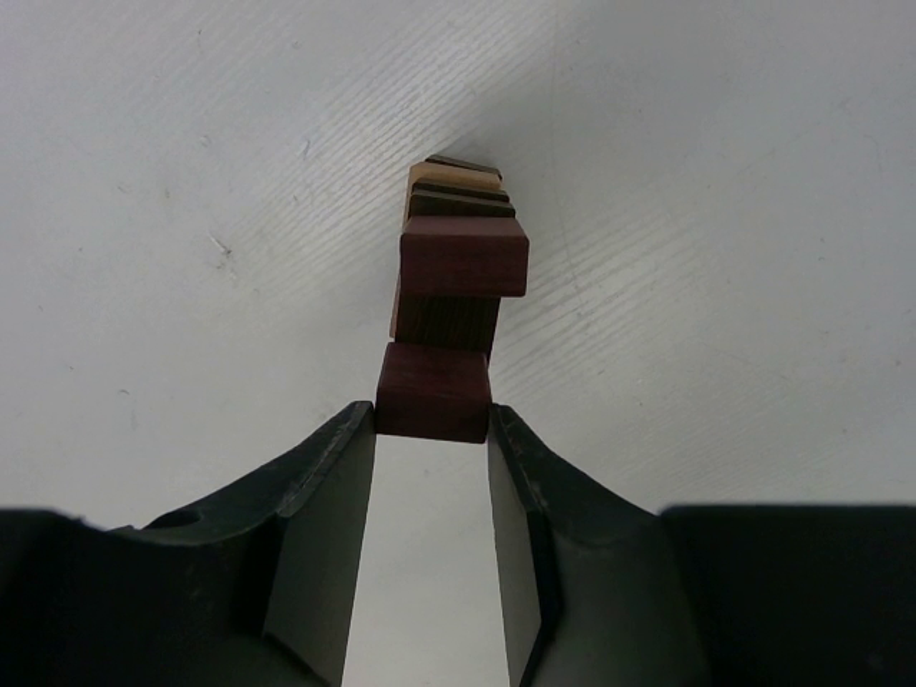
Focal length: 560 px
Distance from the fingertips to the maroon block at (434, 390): 1 centimetre.
